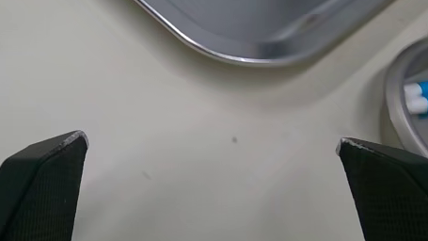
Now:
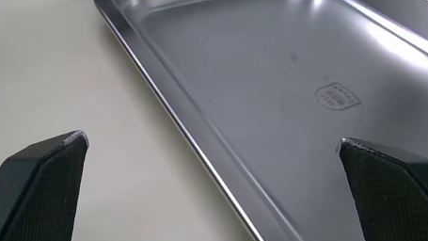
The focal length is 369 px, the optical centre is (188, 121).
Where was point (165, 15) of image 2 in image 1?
out of view
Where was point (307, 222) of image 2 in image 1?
out of view
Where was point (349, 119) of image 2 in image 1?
out of view
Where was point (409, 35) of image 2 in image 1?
out of view
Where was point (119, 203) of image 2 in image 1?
out of view
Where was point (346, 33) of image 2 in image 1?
out of view
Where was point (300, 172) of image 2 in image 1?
out of view
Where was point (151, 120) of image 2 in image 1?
out of view
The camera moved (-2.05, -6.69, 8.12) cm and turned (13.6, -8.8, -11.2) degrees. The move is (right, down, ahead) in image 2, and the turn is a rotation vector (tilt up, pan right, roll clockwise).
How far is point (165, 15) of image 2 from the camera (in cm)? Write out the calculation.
Same point in image 1: out of view, so can't triangulate
Depth by eye ≈ 25.4 cm
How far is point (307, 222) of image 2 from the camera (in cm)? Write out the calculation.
Same point in image 1: out of view, so can't triangulate
Depth by eye ≈ 14.6 cm
